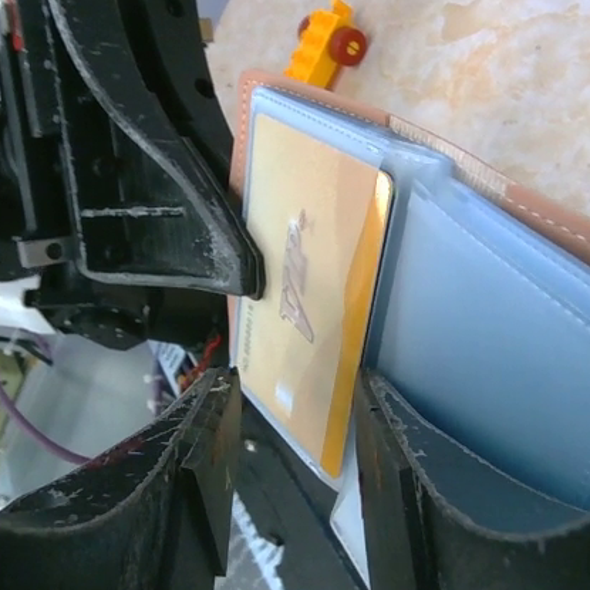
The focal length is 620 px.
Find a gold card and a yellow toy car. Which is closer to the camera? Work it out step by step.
Gold card: at (319, 196), depth ≈ 14.6 cm
Yellow toy car: at (331, 47), depth ≈ 45.5 cm
Depths: 14.6 < 45.5
Closer: gold card
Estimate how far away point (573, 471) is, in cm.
10.2
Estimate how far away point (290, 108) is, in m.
0.149
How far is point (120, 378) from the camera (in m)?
0.638
